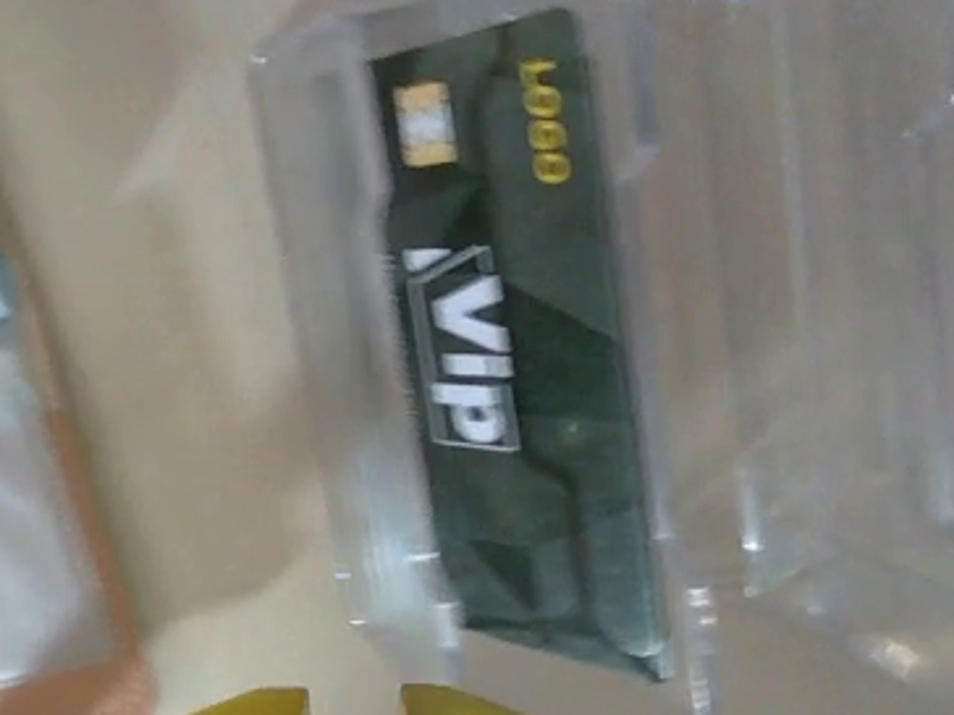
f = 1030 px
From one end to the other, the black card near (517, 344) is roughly 8.8 cm.
